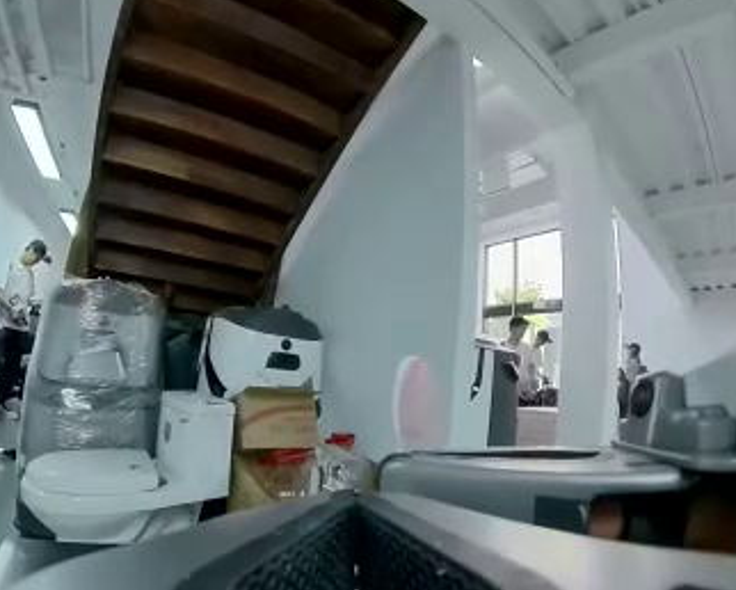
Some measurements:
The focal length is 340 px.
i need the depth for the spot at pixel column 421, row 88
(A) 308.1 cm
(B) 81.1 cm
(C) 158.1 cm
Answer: (C)
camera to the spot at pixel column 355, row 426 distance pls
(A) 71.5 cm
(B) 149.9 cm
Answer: (B)
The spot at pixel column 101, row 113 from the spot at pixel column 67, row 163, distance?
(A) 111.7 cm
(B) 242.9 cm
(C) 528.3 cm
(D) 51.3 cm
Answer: (B)
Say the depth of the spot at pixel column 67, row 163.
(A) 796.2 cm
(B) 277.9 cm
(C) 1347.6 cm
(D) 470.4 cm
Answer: (B)
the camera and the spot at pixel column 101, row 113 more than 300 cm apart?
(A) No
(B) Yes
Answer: (A)
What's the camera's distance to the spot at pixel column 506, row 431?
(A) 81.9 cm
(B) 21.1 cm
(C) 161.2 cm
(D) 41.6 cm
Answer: (C)
